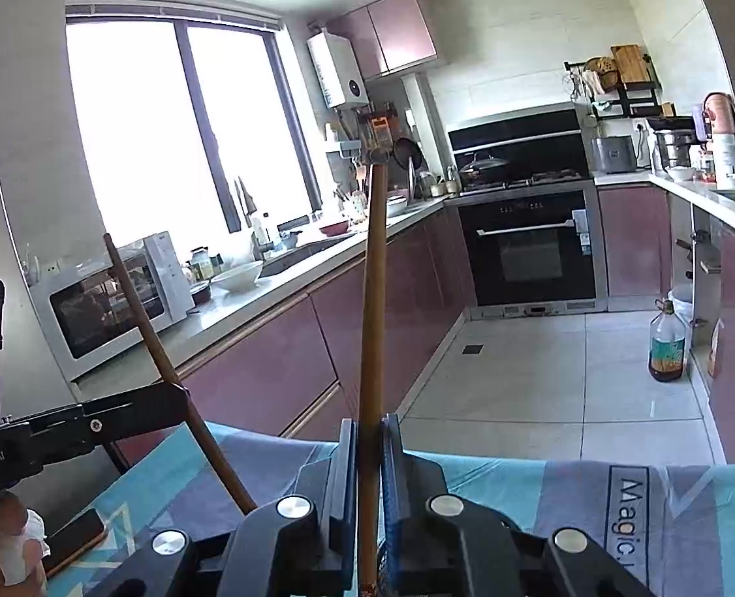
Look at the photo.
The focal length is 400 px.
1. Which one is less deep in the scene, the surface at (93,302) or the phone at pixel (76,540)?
the phone at pixel (76,540)
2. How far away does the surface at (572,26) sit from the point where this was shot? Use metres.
1.964 metres
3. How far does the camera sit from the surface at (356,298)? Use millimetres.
1448 millimetres
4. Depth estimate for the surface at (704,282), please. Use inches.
45.9 inches
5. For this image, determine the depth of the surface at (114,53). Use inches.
50.0 inches
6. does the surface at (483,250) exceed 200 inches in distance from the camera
no
